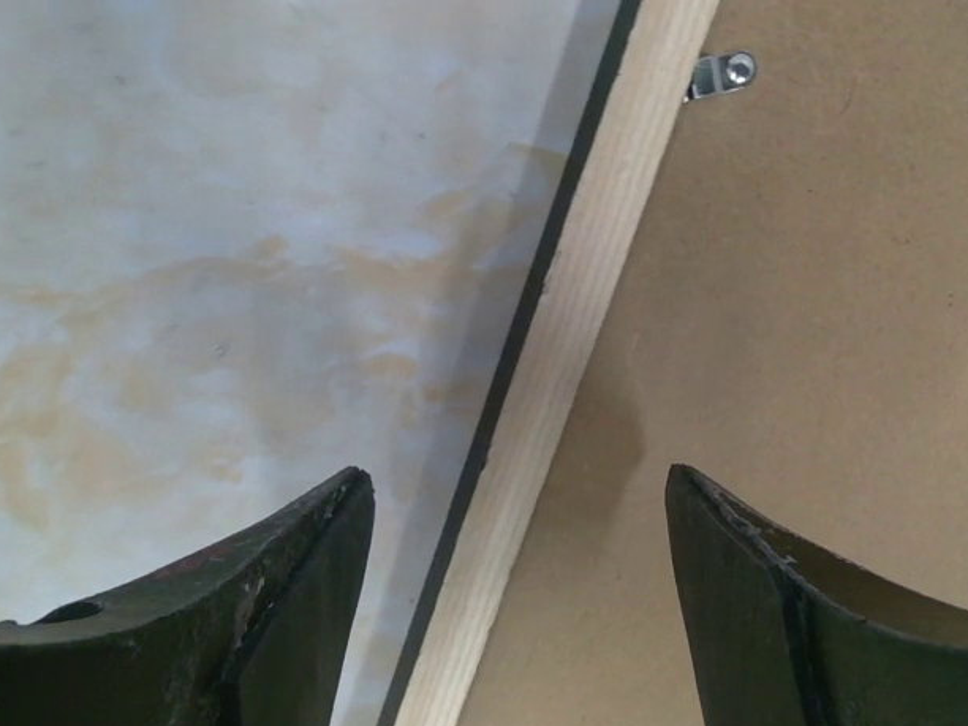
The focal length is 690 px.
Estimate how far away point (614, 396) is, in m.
0.160
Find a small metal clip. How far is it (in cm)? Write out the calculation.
Position in the image: (725, 71)
Opposite edges: (691, 80), (756, 64)
Span in the image = sqrt((756 - 691)^2 + (80 - 64)^2) = 67 px
Physical span: about 1.5 cm
Depth = focal length * physical span / span in the image = 690 * 1.5 / 67 = 15.4 cm
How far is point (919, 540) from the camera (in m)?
0.187
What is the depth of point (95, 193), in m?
0.139
